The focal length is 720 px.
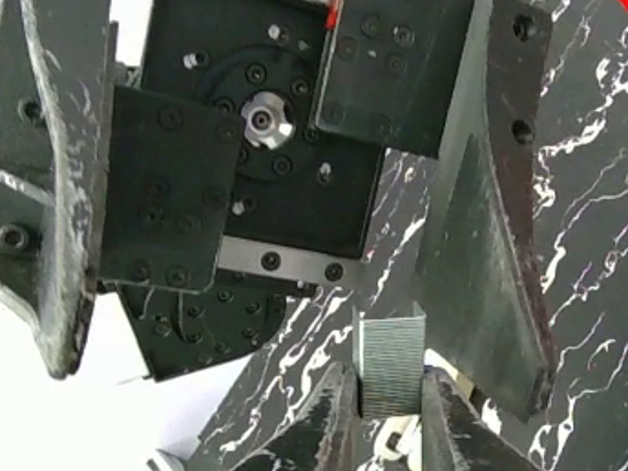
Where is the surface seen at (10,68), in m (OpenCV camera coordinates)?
(-0.067, -0.037, 0.172)

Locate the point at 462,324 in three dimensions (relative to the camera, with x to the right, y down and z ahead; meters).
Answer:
(0.038, 0.022, 0.178)

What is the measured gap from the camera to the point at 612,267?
1.713 ft

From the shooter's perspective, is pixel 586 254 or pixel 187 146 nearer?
pixel 187 146

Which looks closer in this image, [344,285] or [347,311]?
[344,285]

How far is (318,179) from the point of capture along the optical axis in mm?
221

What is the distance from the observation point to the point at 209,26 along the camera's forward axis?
0.674 ft

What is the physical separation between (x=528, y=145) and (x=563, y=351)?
1.197ft

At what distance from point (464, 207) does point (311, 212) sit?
0.054 metres

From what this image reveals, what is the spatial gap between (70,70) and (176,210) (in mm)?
56

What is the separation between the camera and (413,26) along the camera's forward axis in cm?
20.7

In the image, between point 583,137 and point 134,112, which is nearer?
point 134,112

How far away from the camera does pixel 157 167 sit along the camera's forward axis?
0.192 m

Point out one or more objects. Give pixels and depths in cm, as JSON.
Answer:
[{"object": "small grey ribbed staple strip", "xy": [391, 351], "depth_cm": 13.0}]

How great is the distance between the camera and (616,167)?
573 mm

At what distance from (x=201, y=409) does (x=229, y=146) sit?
2.155 feet

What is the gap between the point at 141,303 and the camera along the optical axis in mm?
292

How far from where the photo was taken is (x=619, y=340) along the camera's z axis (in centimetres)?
48.4
